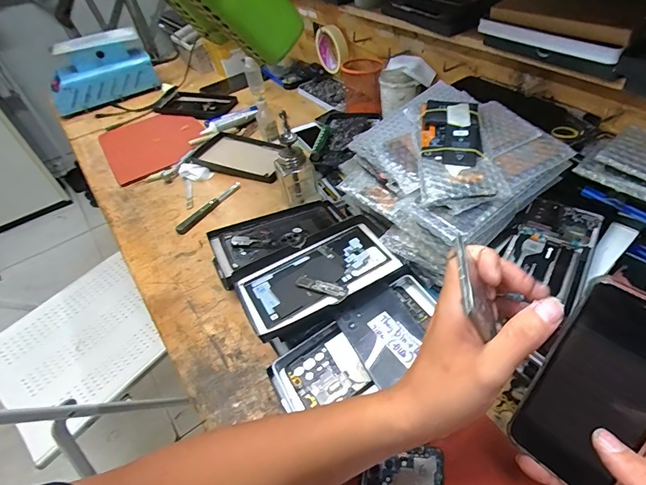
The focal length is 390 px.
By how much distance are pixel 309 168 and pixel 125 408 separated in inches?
22.07

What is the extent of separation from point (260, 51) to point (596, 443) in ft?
1.424

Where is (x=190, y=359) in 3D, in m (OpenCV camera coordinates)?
(-0.148, 0.133, 0.457)

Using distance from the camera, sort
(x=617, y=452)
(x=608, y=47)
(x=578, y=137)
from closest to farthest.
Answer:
(x=617, y=452) → (x=608, y=47) → (x=578, y=137)

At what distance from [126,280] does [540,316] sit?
0.930 m

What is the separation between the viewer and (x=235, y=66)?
3.375ft

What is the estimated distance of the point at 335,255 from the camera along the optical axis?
1.545 ft

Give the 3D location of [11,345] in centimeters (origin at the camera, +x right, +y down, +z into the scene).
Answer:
(-62.5, 20.8, 85.8)

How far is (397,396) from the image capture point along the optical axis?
0.266m

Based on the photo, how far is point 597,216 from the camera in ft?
1.263

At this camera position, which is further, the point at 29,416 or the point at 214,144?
the point at 214,144

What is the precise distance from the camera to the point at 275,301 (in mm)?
434

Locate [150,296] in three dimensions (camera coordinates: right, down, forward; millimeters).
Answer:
(-223, 70, 534)

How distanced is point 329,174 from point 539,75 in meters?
0.345

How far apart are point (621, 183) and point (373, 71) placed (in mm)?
528

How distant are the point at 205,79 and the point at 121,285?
1.829 feet

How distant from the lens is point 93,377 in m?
0.792

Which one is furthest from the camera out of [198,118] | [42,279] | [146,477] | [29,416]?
[42,279]

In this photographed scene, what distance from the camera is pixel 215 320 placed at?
49.2cm

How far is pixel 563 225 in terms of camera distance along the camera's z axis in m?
0.387

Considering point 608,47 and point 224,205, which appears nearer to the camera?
point 608,47

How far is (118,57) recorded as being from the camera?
38.15 inches

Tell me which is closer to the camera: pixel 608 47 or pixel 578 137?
pixel 608 47
